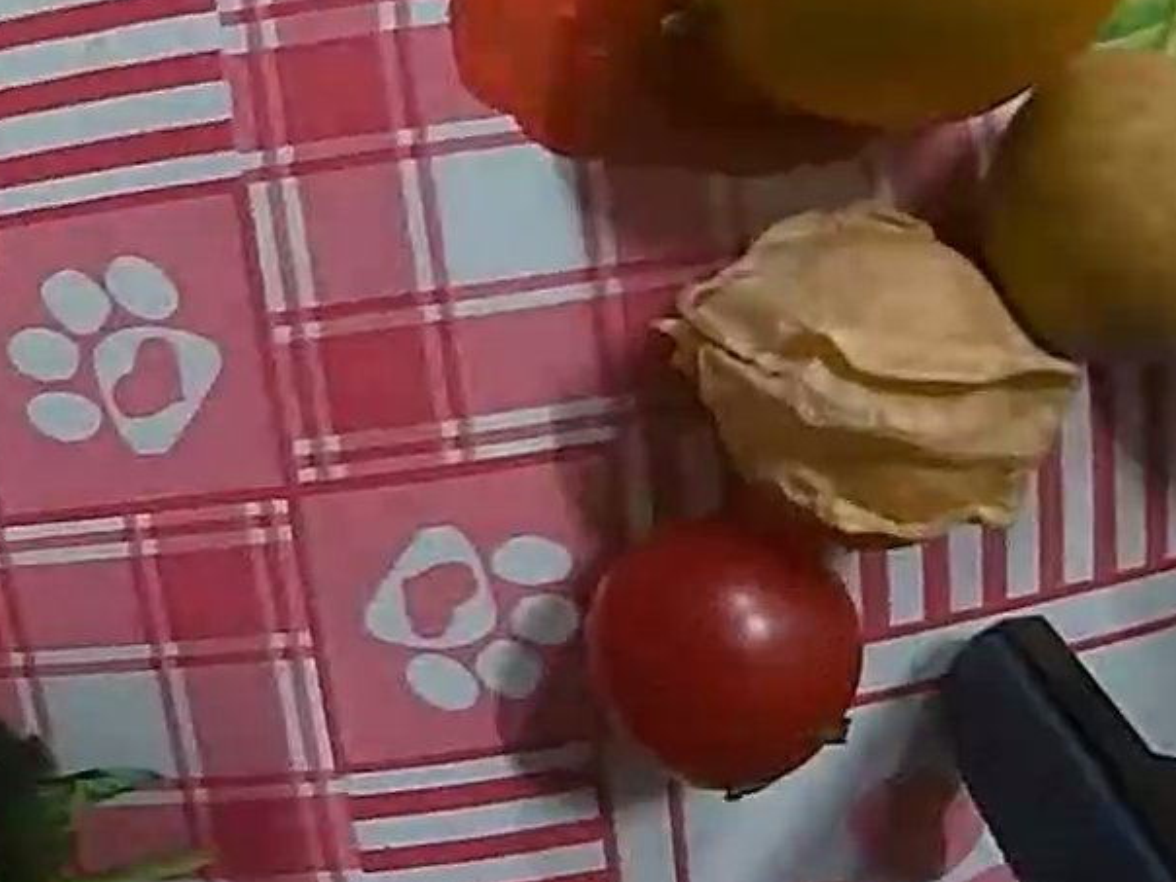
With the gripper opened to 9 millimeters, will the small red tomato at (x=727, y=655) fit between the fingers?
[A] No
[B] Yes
A
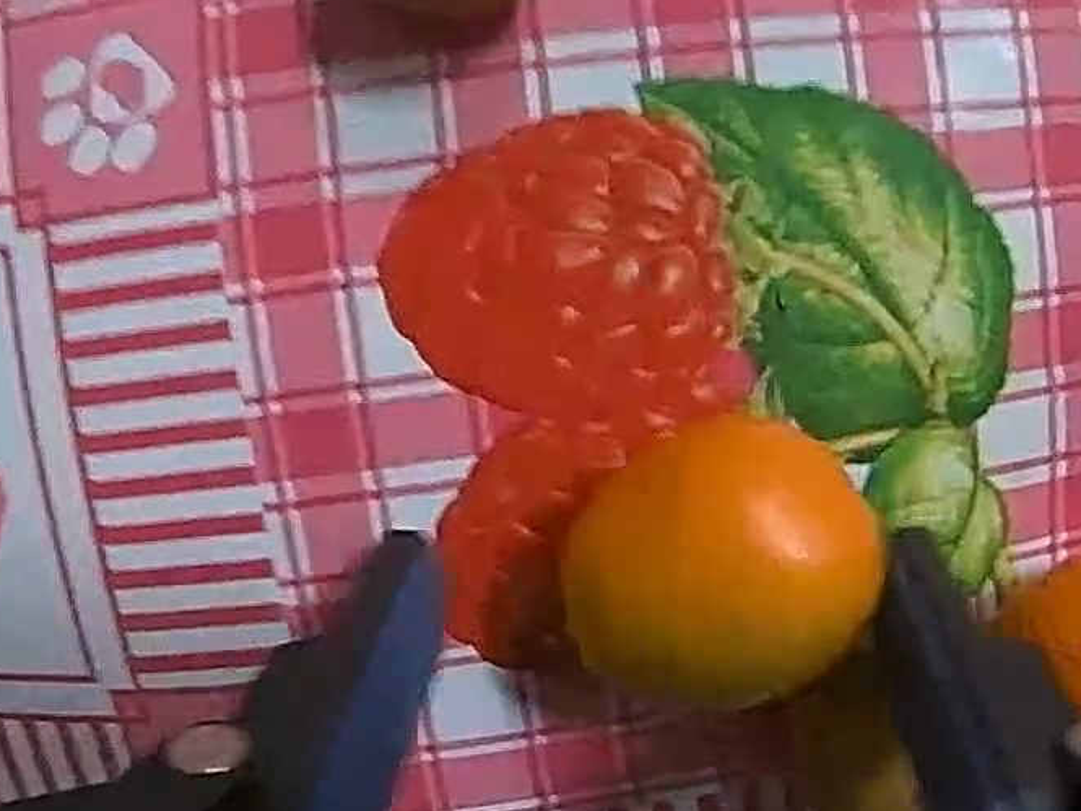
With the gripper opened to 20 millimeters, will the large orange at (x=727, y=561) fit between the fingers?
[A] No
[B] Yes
A
